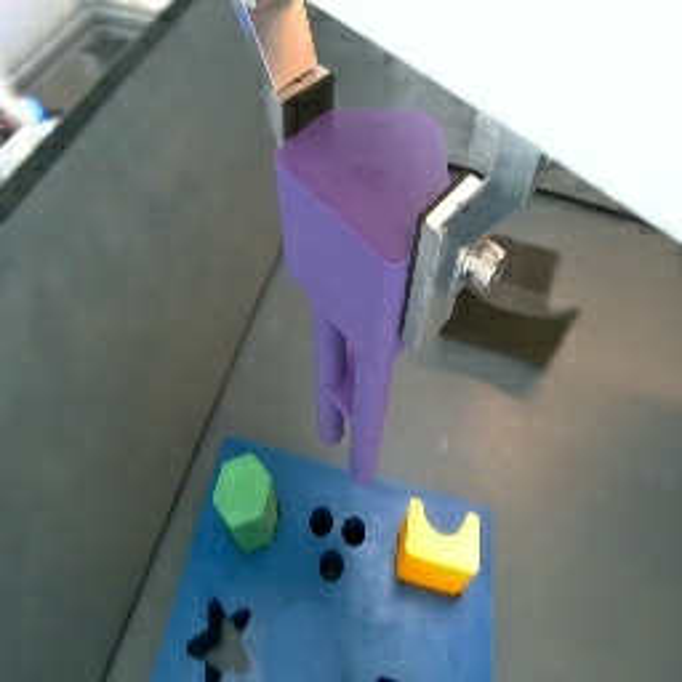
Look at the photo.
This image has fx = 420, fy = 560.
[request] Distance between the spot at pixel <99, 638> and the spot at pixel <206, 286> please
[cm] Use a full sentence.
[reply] The distance of the spot at pixel <99, 638> from the spot at pixel <206, 286> is about 25.2 cm.
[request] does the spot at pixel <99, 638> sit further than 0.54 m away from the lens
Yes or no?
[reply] no
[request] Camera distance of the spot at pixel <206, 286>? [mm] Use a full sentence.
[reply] Along the camera's viewing axis, the spot at pixel <206, 286> is 438 mm out.
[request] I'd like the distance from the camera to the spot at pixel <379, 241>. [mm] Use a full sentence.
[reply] The estimated depth of the spot at pixel <379, 241> from the camera is 134 mm.
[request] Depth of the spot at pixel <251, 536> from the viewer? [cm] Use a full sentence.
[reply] The camera sees the spot at pixel <251, 536> at a depth of 30.2 cm.
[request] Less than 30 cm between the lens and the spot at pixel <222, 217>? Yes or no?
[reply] no
